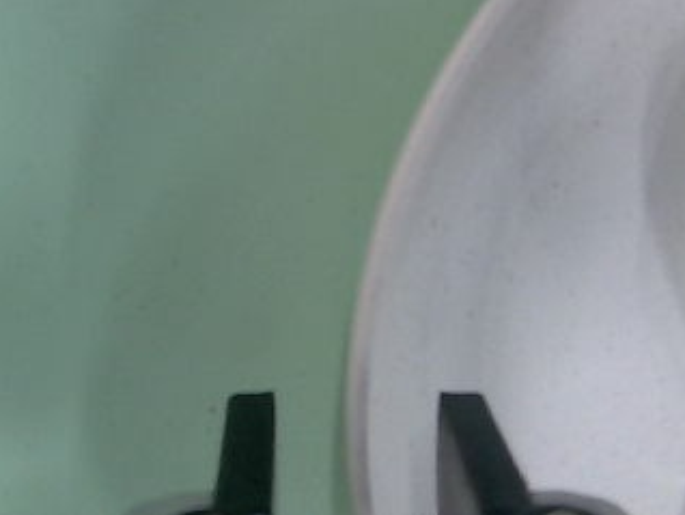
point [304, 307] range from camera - 181 mm
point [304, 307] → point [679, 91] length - 82 mm
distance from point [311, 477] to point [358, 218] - 49 mm
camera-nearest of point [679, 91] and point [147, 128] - point [147, 128]
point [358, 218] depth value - 182 mm
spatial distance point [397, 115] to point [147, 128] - 45 mm
